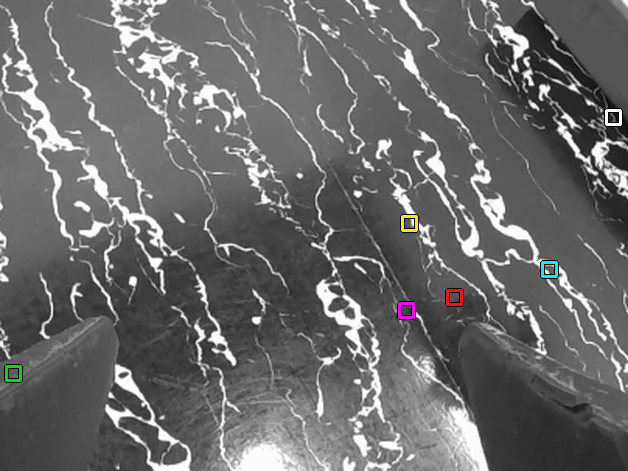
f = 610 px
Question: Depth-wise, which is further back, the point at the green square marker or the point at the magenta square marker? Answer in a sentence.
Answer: Of the point at the green square marker and the point at the magenta square marker, the more remote from the camera is the point at the magenta square marker.

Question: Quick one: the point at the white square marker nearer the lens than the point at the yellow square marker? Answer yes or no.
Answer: no

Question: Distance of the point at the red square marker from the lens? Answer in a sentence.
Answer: From the lens, the point at the red square marker is about 18.5 inches away.

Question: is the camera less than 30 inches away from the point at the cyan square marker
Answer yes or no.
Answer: yes

